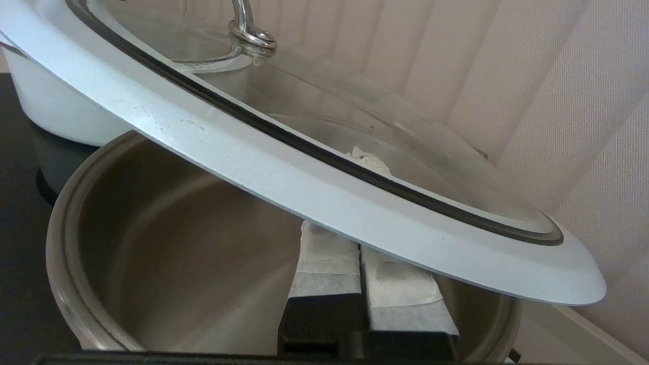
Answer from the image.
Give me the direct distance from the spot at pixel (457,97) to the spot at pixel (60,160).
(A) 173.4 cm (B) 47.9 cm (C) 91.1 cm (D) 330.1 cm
(B) 47.9 cm
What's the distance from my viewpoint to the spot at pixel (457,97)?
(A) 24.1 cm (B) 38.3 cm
(B) 38.3 cm
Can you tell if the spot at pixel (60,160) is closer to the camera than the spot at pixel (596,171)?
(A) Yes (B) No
(B) No
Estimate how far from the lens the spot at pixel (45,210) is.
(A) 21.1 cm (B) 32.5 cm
(B) 32.5 cm
